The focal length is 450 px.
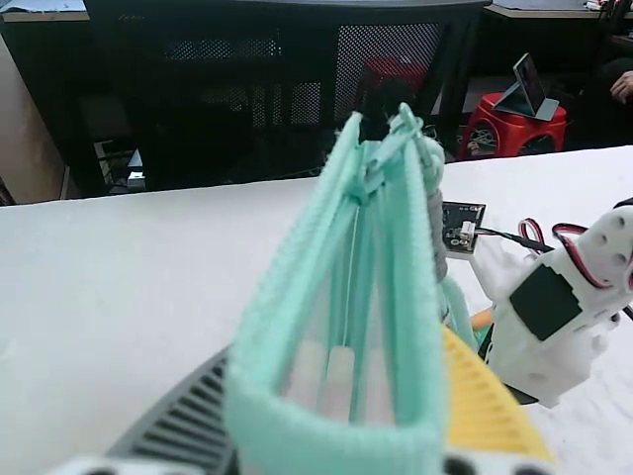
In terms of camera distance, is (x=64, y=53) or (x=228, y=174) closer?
(x=228, y=174)

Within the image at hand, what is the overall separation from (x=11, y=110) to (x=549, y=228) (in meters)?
1.305

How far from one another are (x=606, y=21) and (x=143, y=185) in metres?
1.781

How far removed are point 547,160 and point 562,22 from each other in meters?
1.504

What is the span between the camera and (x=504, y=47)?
1.828 meters

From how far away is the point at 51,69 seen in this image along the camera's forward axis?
4.602ft

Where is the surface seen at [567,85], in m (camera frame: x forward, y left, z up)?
(1.843, -1.028, 0.629)

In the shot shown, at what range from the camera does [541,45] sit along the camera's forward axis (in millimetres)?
1802

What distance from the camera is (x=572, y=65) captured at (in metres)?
1.857

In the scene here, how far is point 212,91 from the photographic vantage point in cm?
61.2

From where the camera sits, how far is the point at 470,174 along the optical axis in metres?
0.563

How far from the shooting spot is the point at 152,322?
1.174 feet

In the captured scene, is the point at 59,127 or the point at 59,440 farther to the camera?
the point at 59,127

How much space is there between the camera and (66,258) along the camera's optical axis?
419 millimetres

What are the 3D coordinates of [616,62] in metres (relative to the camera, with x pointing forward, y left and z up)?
(1.541, -1.036, 0.608)

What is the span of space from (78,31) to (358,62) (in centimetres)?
119.5

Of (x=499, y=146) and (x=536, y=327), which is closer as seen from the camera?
(x=536, y=327)

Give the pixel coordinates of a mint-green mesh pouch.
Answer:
(346,297)
